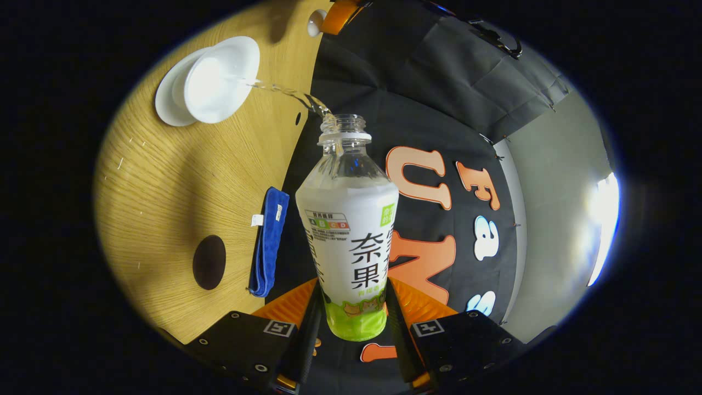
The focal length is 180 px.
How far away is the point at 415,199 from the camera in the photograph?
584 millimetres

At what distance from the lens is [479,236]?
0.626 metres

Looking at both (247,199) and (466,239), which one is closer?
(247,199)

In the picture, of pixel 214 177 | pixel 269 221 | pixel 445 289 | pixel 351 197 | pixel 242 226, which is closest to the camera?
pixel 351 197

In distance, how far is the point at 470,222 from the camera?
2.062ft

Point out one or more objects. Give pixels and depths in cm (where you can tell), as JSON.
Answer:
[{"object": "folded blue cloth", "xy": [267, 241], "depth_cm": 40.7}, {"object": "white teacup", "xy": [219, 77]}]

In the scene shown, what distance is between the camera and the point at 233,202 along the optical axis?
261 mm

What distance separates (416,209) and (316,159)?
0.404 metres

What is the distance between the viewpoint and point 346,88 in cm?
61.3

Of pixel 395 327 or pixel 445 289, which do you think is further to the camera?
pixel 445 289

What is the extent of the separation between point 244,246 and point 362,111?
2.190 ft

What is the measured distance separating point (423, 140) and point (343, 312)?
0.743 metres

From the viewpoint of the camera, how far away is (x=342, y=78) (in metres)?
0.608

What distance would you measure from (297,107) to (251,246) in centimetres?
51.9

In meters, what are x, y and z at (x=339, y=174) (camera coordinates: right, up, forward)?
(-0.006, 0.015, 0.084)

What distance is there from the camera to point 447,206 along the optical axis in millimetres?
609

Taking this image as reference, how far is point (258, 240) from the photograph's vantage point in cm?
39.3

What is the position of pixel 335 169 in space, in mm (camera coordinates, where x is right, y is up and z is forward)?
(-8, 18, 86)
